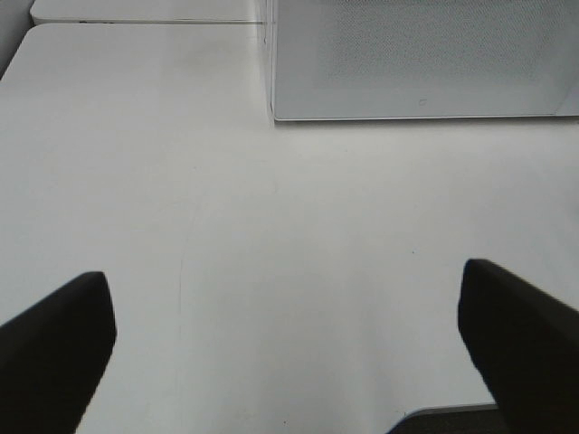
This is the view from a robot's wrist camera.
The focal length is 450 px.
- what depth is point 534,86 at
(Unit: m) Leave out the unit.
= 0.52
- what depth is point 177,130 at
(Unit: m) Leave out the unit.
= 0.53
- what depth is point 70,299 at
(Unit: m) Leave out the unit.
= 0.10
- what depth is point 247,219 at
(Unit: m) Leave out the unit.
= 0.45
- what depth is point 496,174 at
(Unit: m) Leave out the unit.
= 0.50
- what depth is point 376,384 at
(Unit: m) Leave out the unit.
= 0.35
